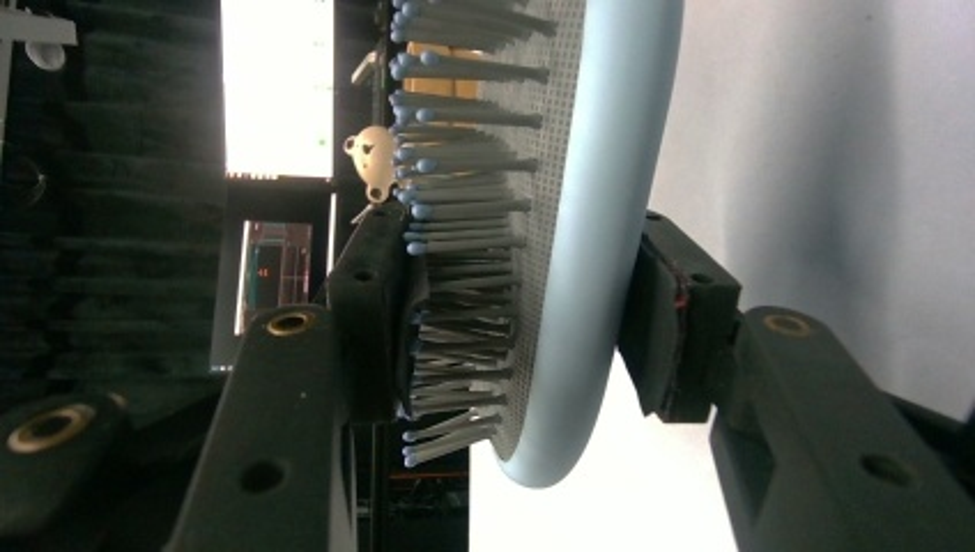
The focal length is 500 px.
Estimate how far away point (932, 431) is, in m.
0.066
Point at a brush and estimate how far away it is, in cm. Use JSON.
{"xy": [525, 162], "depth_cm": 9.2}
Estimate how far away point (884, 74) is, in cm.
9.7
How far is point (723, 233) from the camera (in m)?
0.139
